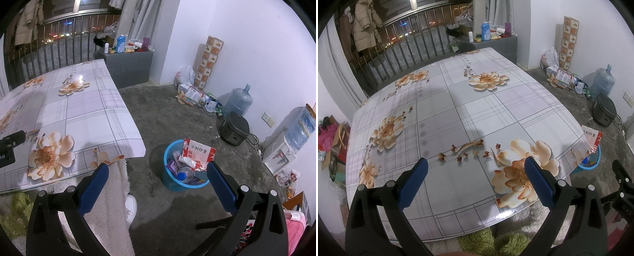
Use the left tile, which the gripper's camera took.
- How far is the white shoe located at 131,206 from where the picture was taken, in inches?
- 19.0 in
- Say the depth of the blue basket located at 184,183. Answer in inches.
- 18.0 in
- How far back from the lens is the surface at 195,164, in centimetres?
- 52.2 cm
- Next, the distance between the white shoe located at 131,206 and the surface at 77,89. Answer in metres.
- 0.538 m
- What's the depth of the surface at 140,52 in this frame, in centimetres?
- 107.3 cm
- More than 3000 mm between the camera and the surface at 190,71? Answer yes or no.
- no
